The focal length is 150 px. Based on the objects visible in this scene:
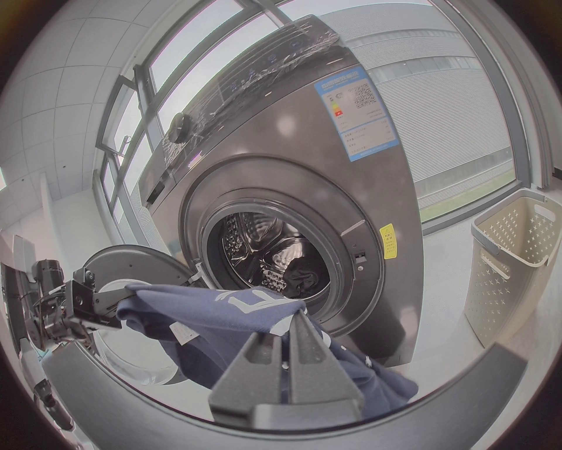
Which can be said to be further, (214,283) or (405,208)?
(214,283)

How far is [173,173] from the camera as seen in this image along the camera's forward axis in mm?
266

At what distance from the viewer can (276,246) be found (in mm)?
617

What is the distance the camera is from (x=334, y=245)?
0.23 meters

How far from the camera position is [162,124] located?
3.737 feet

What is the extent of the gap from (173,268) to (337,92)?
18.47 inches

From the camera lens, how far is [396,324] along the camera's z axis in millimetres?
228

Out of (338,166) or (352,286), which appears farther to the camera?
(352,286)

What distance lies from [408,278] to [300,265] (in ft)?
0.98

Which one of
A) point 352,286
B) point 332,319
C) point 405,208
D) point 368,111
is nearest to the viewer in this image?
point 368,111

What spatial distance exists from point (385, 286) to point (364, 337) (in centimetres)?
16.5

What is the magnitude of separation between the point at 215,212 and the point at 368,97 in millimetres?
301

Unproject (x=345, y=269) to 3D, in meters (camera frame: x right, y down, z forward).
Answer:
(0.105, 0.074, 0.231)

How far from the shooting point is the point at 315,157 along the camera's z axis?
182 millimetres

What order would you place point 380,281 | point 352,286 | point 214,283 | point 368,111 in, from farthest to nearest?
point 214,283
point 352,286
point 380,281
point 368,111

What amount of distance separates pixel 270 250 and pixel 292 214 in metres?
0.43

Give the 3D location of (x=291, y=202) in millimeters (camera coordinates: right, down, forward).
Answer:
(16, -33, 224)

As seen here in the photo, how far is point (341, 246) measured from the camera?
223mm

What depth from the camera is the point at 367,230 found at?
195mm

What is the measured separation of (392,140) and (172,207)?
0.43 m

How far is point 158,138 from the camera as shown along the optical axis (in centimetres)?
113.1

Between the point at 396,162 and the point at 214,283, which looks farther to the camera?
the point at 214,283

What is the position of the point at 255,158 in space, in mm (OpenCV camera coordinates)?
(-37, -97, 211)
